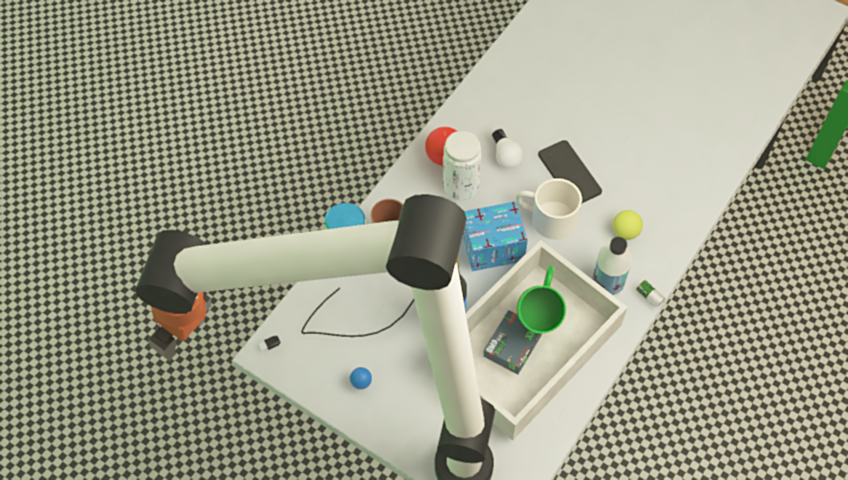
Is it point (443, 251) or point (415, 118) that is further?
point (415, 118)

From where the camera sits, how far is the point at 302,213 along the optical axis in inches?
126.85

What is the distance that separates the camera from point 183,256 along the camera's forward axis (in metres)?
1.460

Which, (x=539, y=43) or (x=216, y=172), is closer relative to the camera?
(x=539, y=43)

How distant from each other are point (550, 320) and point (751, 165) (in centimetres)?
55.4

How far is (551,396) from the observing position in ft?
6.567

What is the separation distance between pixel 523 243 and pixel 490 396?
0.286 m

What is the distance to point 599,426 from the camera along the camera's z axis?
290.2 centimetres

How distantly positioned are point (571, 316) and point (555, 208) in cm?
23.0

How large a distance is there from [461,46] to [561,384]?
173.4cm

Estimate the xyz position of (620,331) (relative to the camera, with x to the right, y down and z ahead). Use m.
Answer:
(0.356, 0.166, 2.085)

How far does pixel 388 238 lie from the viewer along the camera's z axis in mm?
1309

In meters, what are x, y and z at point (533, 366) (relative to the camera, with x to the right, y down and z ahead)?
(0.195, 0.225, 2.049)

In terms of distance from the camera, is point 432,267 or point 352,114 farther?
point 352,114

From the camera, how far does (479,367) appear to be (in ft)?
6.723

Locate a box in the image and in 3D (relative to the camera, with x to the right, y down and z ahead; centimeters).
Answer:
[511, 343], at (15.5, 18.3, 203.6)

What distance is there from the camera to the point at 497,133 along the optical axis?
2.258 metres

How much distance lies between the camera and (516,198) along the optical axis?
7.136 ft
